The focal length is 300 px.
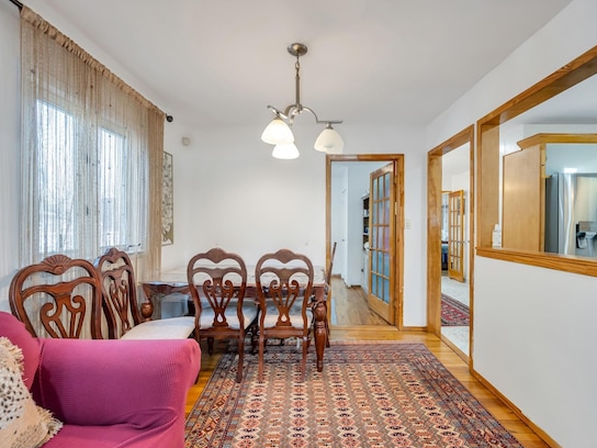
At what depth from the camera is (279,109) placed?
2.98 m

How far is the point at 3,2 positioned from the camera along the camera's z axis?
1.47m

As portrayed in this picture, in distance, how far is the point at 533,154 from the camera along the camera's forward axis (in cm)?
274

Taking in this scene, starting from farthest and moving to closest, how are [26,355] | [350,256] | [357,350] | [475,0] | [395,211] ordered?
[350,256] > [395,211] > [357,350] > [475,0] > [26,355]

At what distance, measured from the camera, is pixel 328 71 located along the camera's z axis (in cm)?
223

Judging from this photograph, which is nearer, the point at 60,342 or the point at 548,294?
the point at 60,342

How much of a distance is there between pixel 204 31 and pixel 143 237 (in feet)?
5.55

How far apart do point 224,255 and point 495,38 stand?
87.6 inches

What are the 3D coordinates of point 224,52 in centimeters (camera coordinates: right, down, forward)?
(-49, -115, 202)

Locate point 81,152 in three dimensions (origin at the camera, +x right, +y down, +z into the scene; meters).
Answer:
(-1.33, -0.44, 1.87)

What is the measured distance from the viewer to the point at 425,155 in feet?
11.2

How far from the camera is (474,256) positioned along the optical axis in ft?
7.83

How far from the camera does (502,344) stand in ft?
6.55

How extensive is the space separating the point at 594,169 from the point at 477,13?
2444 millimetres

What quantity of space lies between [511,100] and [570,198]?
1.26m

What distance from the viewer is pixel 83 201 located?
189 cm

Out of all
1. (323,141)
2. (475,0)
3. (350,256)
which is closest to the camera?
(475,0)

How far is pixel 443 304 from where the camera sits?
4.36m

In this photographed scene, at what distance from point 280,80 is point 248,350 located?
94.8 inches

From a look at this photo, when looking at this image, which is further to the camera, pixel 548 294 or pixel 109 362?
pixel 548 294

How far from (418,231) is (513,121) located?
146cm

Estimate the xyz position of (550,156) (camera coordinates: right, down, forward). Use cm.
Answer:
(250, -67, 289)

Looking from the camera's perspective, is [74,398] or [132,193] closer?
[74,398]
